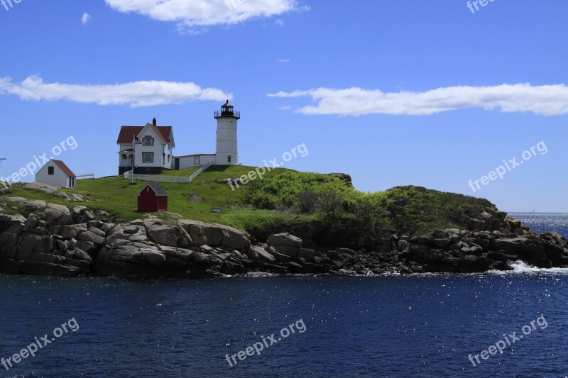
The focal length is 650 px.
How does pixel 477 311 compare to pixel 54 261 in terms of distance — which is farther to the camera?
pixel 54 261

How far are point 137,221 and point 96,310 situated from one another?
69.2 feet

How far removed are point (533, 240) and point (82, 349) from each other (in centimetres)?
5966

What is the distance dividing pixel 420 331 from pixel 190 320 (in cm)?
1602

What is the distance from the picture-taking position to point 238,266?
68.7 m

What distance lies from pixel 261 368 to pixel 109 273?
108 feet

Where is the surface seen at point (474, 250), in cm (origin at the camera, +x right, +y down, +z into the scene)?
(2250, 729, 7625)

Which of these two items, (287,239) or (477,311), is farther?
(287,239)

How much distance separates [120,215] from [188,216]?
805cm

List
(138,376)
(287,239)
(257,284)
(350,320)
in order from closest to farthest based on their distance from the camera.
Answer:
(138,376), (350,320), (257,284), (287,239)

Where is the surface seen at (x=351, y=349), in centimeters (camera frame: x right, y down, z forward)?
(411, 982, 3953)

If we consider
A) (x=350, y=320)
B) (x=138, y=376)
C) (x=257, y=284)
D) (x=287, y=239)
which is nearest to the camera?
(x=138, y=376)

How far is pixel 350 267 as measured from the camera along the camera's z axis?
242 ft

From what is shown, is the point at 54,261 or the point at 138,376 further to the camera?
the point at 54,261

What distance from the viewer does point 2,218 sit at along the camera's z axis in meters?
65.6

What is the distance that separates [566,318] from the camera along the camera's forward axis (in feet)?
164

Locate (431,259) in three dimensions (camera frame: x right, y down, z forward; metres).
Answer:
(17.12, 8.17, 75.06)

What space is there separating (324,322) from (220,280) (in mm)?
19282

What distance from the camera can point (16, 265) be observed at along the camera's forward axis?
63781 mm

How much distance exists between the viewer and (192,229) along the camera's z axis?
68.9 meters

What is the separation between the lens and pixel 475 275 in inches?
2835

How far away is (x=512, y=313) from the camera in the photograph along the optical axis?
51.4 m

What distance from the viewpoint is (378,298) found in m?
56.2
